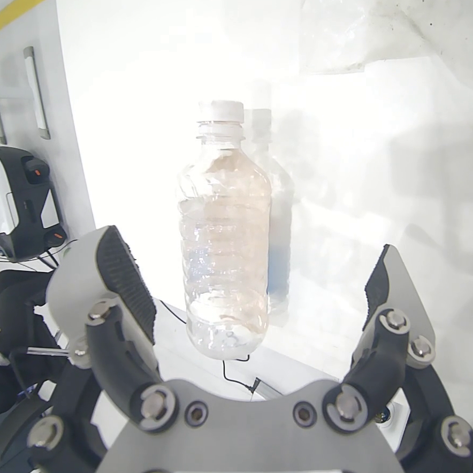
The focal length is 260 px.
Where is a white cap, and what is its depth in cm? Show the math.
Pixel: (216, 111)
Endpoints: (200, 110), (243, 112)
Size in the image = √((243 − 200)² + (112 − 110)²) = 43 px
True size ≈ 2.6 cm
Depth = focal length × true size ÷ size in the image = 260 × 2.6 ÷ 43 = 15.7 cm
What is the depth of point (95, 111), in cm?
26.2
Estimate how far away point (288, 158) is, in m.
0.178
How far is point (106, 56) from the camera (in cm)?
23.1
